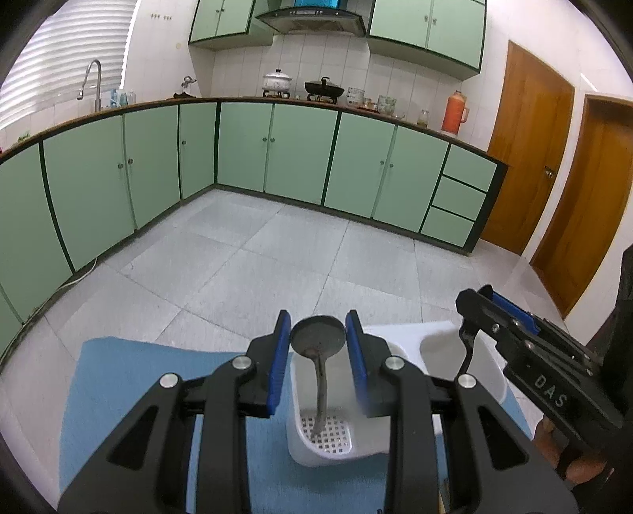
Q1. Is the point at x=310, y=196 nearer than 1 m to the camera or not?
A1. no

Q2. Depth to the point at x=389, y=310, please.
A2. Roughly 1.07 m.

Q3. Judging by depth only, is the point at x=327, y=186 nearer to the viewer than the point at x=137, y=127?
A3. no

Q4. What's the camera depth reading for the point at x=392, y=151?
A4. Close to 1.41 m.

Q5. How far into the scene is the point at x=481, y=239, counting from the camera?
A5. 2.05 m.

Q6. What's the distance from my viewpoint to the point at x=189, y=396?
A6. 0.06 m from the camera.

